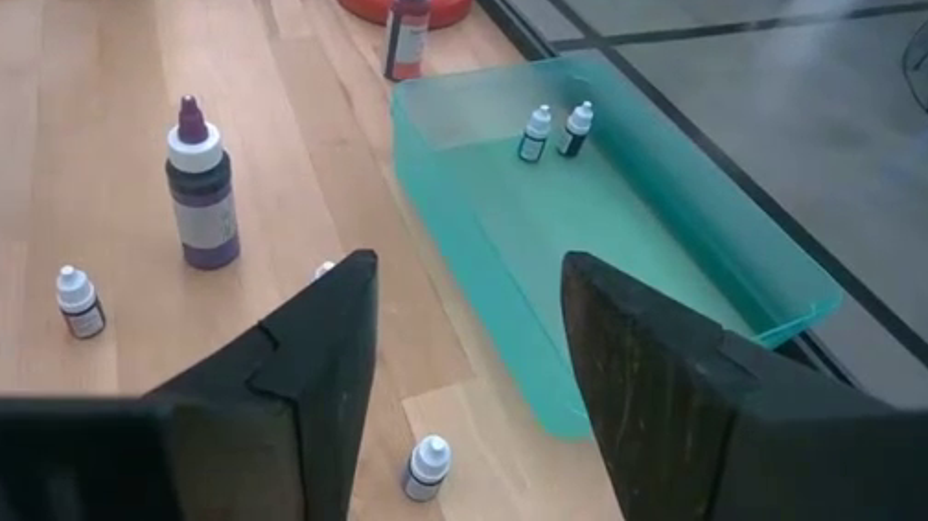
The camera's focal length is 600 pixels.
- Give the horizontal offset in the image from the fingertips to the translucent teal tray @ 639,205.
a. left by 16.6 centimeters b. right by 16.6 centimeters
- b. right by 16.6 centimeters
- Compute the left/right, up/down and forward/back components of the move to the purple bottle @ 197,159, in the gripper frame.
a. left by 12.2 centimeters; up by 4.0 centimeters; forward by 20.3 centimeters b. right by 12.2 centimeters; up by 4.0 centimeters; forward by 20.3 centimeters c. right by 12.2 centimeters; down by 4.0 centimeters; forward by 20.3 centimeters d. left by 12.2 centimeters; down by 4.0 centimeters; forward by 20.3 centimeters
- d. left by 12.2 centimeters; down by 4.0 centimeters; forward by 20.3 centimeters
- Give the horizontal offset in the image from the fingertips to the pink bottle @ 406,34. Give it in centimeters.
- Left by 1.5 centimeters
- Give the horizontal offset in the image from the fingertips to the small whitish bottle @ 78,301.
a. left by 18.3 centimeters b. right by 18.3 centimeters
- a. left by 18.3 centimeters
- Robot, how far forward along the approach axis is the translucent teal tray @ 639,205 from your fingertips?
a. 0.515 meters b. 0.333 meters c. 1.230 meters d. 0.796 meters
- b. 0.333 meters
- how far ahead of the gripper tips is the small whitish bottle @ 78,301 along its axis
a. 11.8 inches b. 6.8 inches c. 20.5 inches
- b. 6.8 inches
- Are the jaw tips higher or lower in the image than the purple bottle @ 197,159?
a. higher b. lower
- b. lower
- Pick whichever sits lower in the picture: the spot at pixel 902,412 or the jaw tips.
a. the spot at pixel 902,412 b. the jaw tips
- a. the spot at pixel 902,412
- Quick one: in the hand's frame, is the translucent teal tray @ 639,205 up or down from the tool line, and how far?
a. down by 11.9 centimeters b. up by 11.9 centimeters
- a. down by 11.9 centimeters
